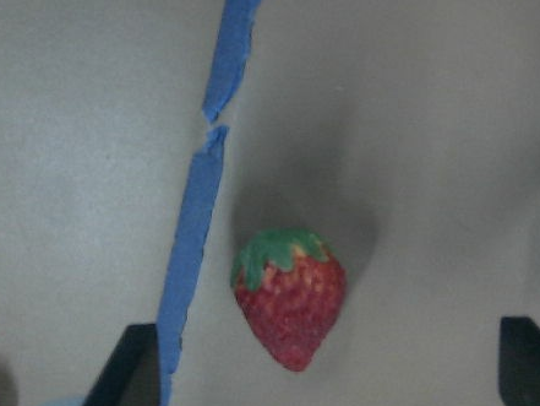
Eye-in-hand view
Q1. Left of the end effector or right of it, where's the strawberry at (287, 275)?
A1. left

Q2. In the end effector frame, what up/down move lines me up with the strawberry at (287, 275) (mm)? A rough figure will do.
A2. up by 21

